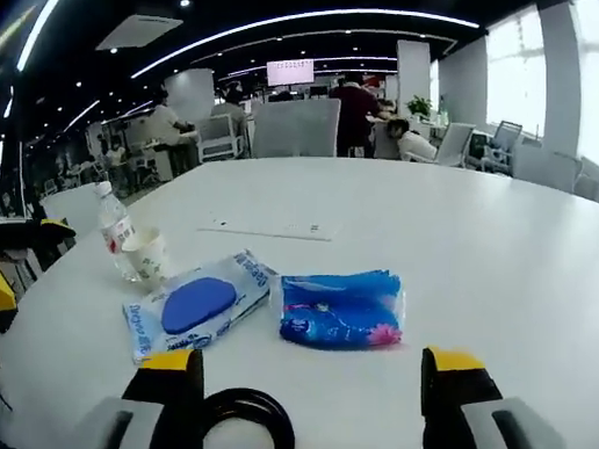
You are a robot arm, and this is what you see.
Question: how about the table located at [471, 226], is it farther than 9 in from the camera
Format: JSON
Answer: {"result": true}

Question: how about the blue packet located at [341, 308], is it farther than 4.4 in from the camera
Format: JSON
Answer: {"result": true}

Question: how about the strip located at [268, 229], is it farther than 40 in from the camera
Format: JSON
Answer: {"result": false}

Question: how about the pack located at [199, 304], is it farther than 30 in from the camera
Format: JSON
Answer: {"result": false}

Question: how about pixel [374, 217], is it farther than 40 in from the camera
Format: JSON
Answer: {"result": false}

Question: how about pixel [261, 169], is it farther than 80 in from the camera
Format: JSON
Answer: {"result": false}

